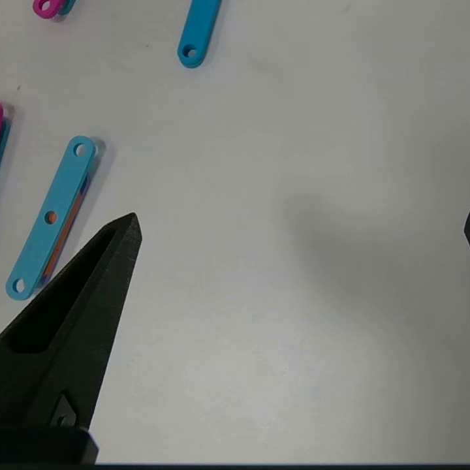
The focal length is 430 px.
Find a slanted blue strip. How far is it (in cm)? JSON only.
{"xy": [74, 167], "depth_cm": 28.7}
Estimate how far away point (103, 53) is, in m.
0.307
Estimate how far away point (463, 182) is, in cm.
25.3
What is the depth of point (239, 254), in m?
0.271
